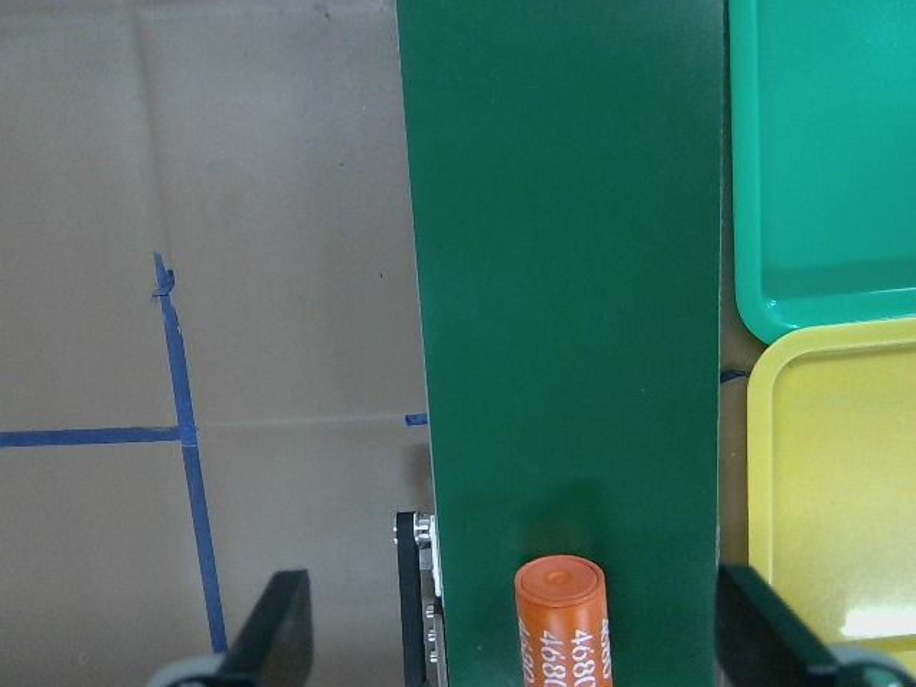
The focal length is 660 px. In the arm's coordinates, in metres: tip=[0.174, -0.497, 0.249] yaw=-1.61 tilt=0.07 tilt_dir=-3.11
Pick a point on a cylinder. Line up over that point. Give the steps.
Cylinder: pixel (561, 597)
Going straight down, the gripper lands at: (484, 402)
Error right in the picture ≈ 0.033 m
Error up in the picture ≈ -0.084 m
Picture right, in the arm's axes = (cos(yaw), sin(yaw)) = (cos(-1.61), sin(-1.61)) = (-0.039, -0.999)
Picture up, in the arm's axes = (-sin(yaw), cos(yaw)) = (0.999, -0.039)
Move = error right × picture right + error up × picture up = 0.033 × (-0.039, -0.999) + (-0.084) × (0.999, -0.039) = (-0.085, -0.030) m
New position = tip + move = (0.174, -0.497) + (-0.085, -0.030) = (0.089, -0.527) m
Length of the move = √((-0.085)² + (-0.030)²) = 0.090 m
Lined up before the move (within 0.02 m)? 0.090 ≥ 0.02, so no
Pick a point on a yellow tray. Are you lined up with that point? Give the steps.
Yellow tray: pixel (832, 392)
Going straight down, the gripper lands at: (484, 402)
Error right in the picture ≈ 0.215 m
Error up in the picture ≈ -0.015 m
Picture right, in the arm's axes = (cos(yaw), sin(yaw)) = (cos(-1.61), sin(-1.61)) = (-0.039, -0.999)
Picture up, in the arm's axes = (-sin(yaw), cos(yaw)) = (0.999, -0.039)
Move = error right × picture right + error up × picture up = 0.215 × (-0.039, -0.999) + (-0.015) × (0.999, -0.039) = (-0.023, -0.214) m
New position = tip + move = (0.174, -0.497) + (-0.023, -0.214) = (0.151, -0.711) m
Length of the move = √((-0.023)² + (-0.214)²) = 0.215 m
Lined up (within 0.02 m)? 0.215 ≥ 0.02, so no
